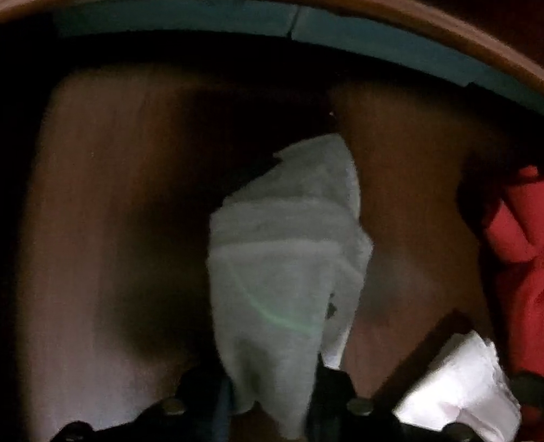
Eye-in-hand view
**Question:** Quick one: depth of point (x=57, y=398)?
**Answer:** The depth is 9.4cm.

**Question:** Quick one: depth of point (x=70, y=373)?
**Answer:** The depth is 9.8cm.

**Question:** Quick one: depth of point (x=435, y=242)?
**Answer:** The depth is 14.2cm.

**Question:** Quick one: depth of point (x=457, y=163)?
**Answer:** The depth is 15.8cm.

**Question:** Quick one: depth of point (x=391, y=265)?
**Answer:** The depth is 13.5cm.

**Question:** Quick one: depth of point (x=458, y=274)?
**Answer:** The depth is 14.1cm.

